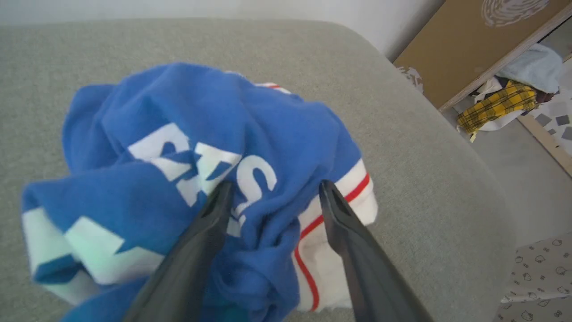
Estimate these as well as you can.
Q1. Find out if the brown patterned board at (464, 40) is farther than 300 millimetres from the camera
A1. yes

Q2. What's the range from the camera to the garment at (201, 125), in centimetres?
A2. Estimated at 9.8 centimetres.

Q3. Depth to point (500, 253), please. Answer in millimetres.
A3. Estimated at 239 millimetres.

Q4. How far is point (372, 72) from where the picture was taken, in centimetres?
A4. Looks like 33.3 centimetres.

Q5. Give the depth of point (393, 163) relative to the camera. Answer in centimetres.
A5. That's 23.9 centimetres.

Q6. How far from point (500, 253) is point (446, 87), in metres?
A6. approx 0.719 metres

